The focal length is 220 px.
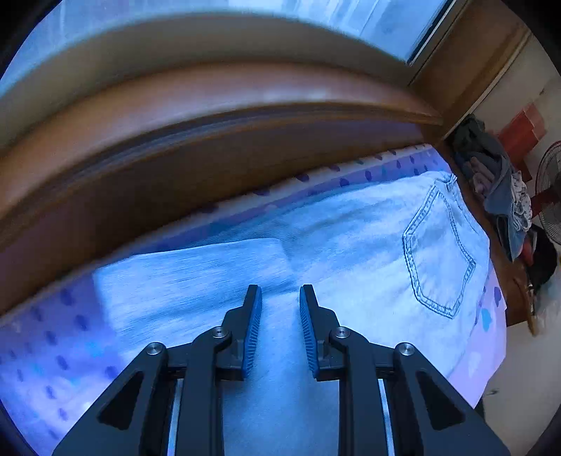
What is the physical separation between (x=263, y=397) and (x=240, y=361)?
64mm

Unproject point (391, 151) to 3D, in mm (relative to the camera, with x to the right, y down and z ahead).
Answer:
(164, -123, 271)

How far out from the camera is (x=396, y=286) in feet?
0.56

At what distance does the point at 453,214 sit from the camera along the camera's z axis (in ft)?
0.78

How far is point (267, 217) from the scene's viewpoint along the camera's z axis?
0.17 m

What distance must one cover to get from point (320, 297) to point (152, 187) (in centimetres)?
13.5

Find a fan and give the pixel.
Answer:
(551,196)

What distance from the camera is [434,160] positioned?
31.7cm

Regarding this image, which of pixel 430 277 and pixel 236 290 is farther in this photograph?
pixel 430 277

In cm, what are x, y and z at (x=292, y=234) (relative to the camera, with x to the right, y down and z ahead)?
(0.9, 0.0, 16.2)

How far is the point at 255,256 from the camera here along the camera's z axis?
0.475ft

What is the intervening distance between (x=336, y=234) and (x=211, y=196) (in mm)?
102

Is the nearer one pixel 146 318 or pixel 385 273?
pixel 146 318

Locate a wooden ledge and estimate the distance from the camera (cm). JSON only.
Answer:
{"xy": [210, 116], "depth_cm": 10.4}

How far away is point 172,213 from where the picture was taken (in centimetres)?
13.9

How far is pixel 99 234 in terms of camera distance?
10.6cm

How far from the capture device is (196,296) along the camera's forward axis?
4.75 inches

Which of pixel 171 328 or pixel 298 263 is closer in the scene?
pixel 171 328

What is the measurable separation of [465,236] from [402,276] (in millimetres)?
177
